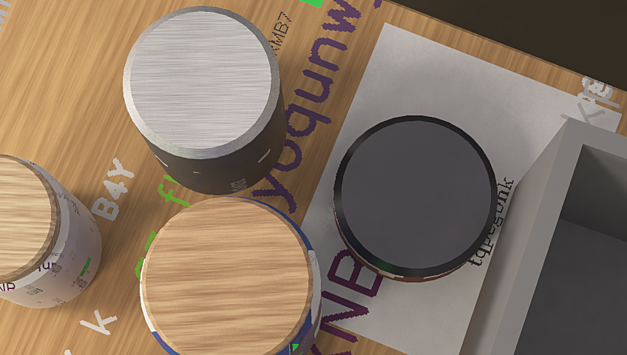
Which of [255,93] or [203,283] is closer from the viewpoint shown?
[203,283]

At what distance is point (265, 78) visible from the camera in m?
0.641

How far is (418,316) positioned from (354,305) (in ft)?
0.112

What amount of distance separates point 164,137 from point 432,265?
15.7cm

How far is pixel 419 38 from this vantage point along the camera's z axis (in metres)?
0.757

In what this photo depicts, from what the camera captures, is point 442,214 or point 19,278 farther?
point 442,214

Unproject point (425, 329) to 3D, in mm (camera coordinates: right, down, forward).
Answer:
(59, 81, 729)

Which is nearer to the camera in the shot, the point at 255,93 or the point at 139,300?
the point at 255,93

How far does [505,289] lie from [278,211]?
107 mm

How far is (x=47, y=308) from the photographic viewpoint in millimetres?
733

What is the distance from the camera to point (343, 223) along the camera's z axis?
27.78 inches

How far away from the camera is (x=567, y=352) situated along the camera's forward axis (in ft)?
2.371

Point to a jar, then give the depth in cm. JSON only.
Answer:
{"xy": [231, 282], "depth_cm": 59.3}

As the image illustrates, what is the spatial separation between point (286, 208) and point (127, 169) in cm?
8.9

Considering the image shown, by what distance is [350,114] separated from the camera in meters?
0.750

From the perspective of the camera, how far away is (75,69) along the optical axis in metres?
0.756

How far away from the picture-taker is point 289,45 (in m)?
0.757

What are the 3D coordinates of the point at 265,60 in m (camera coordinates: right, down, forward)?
(-0.022, -0.055, 0.642)
